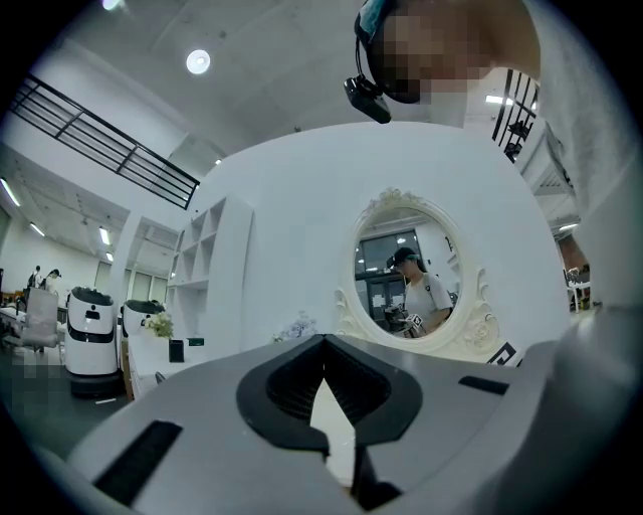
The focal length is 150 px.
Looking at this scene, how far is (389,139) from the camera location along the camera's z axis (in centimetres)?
75.3

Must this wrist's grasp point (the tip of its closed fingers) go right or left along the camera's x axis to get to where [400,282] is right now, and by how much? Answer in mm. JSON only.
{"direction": "right", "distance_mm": 333}

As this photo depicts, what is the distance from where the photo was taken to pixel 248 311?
2.920 ft

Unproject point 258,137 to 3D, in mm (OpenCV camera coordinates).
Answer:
(-1584, -3117, 3152)

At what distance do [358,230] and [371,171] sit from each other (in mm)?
369

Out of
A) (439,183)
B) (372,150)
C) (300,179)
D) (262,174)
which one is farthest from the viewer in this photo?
(262,174)

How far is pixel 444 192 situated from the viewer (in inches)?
22.21

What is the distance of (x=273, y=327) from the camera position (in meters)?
0.783

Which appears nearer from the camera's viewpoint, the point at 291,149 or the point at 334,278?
the point at 334,278

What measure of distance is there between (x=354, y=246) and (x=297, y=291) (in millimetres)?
363

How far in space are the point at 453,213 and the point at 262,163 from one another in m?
1.503

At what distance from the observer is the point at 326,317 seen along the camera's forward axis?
673mm

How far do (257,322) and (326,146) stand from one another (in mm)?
1272

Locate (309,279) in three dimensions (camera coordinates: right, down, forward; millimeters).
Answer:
(-52, 107, 759)

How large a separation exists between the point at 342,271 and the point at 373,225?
269 mm

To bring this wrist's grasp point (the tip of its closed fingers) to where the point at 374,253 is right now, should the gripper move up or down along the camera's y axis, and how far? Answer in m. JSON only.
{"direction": "up", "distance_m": 0.071}

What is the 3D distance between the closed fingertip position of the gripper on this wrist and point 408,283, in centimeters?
59.7

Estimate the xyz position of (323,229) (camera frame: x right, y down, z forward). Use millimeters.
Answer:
(15, -149, 793)

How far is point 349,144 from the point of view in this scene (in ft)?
2.841

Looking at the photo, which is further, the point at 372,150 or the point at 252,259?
the point at 252,259

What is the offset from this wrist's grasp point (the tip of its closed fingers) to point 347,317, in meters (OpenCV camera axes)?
(0.107, 0.200, 0.505)

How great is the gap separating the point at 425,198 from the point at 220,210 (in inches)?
52.80

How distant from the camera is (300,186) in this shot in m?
0.941

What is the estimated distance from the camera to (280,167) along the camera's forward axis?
1097 millimetres

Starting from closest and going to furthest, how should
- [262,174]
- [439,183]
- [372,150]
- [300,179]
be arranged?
[439,183]
[372,150]
[300,179]
[262,174]

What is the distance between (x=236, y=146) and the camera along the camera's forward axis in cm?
313.5

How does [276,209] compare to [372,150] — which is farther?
[276,209]
